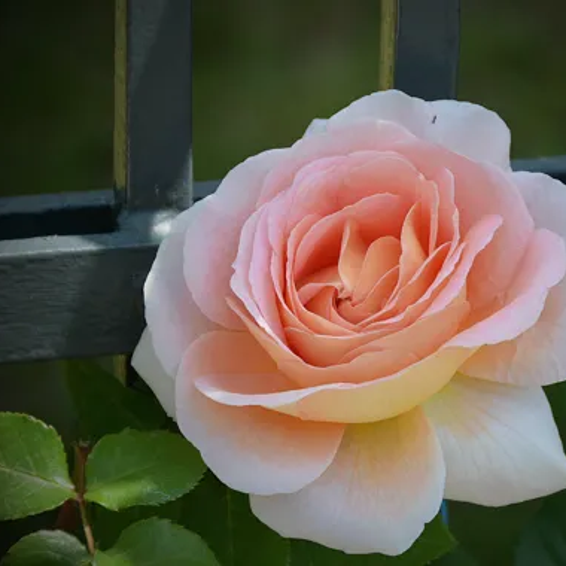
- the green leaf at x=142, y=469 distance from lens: 46 centimetres
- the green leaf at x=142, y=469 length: 3 centimetres
